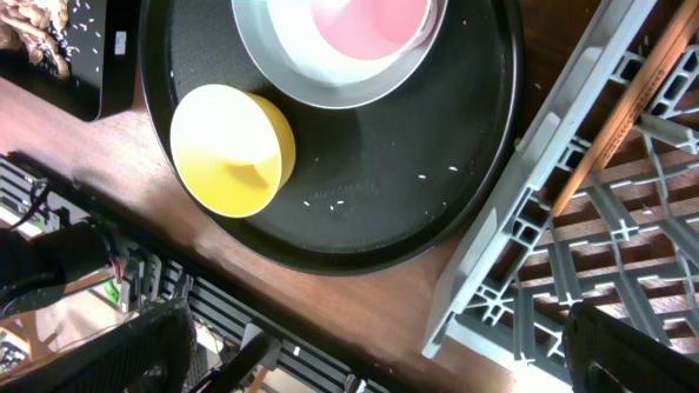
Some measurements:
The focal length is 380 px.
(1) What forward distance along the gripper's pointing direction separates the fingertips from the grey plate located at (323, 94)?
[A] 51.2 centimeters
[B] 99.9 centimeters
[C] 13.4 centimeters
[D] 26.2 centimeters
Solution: D
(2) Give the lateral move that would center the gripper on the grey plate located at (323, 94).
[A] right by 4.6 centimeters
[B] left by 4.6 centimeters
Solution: B
